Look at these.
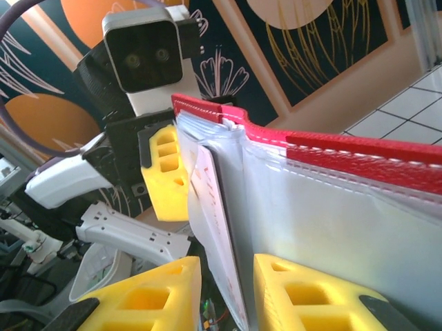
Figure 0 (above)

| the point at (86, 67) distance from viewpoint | 0.23 m |
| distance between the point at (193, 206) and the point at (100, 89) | 0.18 m |
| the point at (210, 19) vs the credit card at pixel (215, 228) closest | the credit card at pixel (215, 228) |
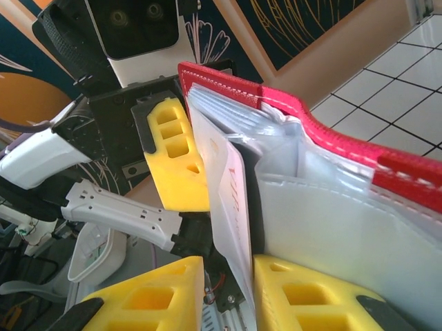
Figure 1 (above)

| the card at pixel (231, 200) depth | 0.09 m |
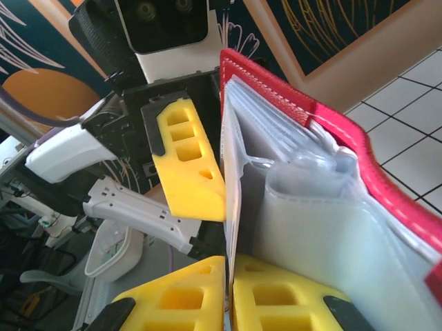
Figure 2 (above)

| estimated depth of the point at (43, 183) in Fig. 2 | 0.41 m |
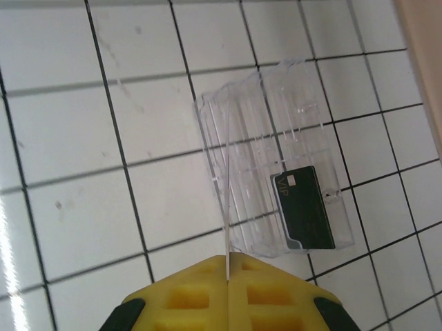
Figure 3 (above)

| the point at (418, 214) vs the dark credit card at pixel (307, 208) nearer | the dark credit card at pixel (307, 208) |
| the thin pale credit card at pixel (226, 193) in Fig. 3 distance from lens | 0.34 m |
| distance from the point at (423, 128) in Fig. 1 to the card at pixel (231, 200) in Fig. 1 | 0.55 m |
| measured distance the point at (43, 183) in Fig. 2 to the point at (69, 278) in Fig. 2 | 1.25 m |
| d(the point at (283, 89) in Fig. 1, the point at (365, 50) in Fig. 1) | 0.25 m |
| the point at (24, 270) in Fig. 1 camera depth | 2.83 m |
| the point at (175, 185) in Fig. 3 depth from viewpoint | 0.32 m |
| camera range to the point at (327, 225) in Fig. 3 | 0.27 m |
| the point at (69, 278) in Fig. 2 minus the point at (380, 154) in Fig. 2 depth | 0.86 m |
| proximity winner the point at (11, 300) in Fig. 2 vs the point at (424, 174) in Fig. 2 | the point at (424, 174) in Fig. 2 |
